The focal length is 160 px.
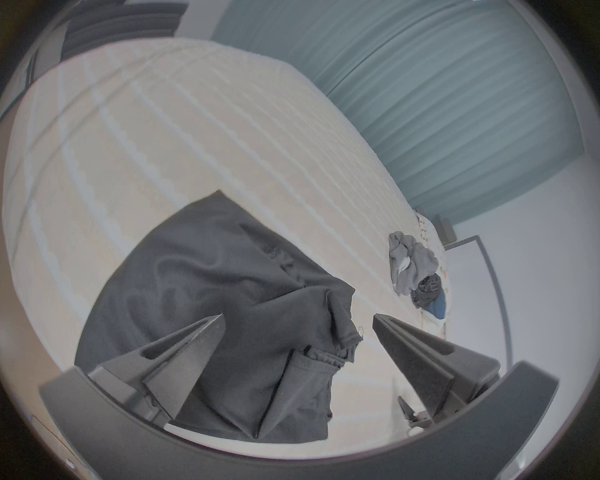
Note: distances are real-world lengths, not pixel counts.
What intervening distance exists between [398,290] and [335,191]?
0.329 metres

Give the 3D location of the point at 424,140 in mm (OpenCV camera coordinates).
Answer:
(987, -789, 945)

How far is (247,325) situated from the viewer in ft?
0.486

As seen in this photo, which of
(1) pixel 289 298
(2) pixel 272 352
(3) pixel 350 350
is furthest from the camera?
(3) pixel 350 350

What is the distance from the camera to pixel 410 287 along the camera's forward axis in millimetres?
392

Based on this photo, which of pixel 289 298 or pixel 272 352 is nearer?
pixel 272 352

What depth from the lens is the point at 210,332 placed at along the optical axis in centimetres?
7.5

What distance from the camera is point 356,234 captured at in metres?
0.368

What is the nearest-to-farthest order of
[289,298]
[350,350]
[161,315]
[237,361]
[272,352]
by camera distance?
[161,315] < [237,361] < [272,352] < [289,298] < [350,350]

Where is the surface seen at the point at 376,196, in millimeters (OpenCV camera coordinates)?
(294, -168, 575)

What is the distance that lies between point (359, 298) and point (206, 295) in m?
0.269

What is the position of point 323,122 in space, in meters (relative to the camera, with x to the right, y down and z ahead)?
(0.094, -0.461, 0.542)

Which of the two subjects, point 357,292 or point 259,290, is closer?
point 259,290

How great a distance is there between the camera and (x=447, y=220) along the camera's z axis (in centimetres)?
127.0

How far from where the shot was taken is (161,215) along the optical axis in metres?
0.139

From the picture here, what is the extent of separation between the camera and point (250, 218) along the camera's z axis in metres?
0.197

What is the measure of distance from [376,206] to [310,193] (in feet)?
1.094

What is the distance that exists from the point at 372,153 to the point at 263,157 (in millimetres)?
921

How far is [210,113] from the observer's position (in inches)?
8.67

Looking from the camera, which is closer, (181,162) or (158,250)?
(158,250)

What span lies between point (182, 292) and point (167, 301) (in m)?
0.016

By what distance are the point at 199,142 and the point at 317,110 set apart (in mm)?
604

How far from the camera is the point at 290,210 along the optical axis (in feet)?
0.850
